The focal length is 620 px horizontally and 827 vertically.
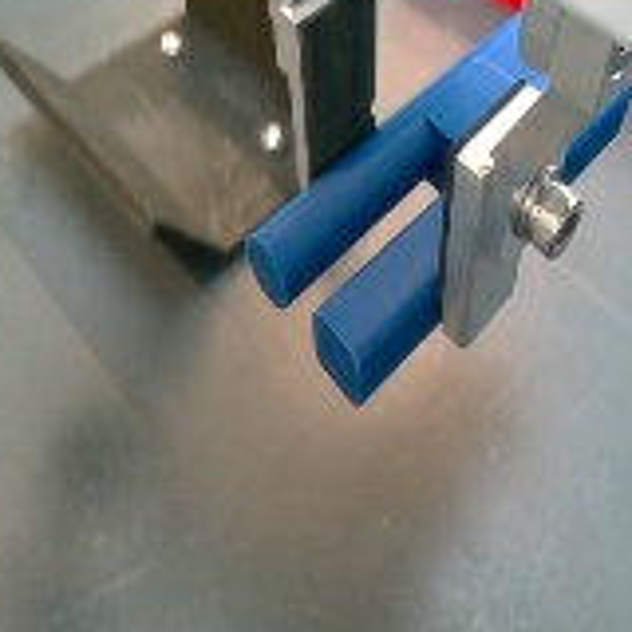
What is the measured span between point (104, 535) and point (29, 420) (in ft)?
0.15

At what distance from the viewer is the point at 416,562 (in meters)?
0.19

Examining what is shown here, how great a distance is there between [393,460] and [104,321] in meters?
0.12

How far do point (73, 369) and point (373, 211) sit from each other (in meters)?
0.14

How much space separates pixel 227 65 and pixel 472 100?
18.6cm

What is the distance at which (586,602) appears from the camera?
0.18 metres

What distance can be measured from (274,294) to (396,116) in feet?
0.15

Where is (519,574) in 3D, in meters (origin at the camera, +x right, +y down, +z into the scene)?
(0.065, 0.062, 0.190)

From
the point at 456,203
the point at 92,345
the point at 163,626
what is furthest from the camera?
the point at 92,345

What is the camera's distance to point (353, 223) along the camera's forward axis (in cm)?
14.5

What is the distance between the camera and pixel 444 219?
0.12m

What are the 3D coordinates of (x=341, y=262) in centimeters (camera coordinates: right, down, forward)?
(1.1, -1.6, 25.8)

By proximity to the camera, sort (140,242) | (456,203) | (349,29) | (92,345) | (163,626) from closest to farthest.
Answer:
1. (456,203)
2. (349,29)
3. (163,626)
4. (92,345)
5. (140,242)

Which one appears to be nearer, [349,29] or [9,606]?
[349,29]

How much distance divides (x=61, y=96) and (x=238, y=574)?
0.560 ft

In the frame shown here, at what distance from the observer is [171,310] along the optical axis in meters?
0.25

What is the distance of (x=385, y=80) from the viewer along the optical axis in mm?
319

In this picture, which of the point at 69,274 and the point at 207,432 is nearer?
the point at 207,432

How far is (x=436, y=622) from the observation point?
184 millimetres

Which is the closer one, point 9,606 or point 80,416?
point 9,606

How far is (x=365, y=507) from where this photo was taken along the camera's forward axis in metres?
0.20

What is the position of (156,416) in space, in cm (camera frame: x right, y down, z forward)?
(-5.6, 2.7, 22.4)

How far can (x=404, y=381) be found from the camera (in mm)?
229
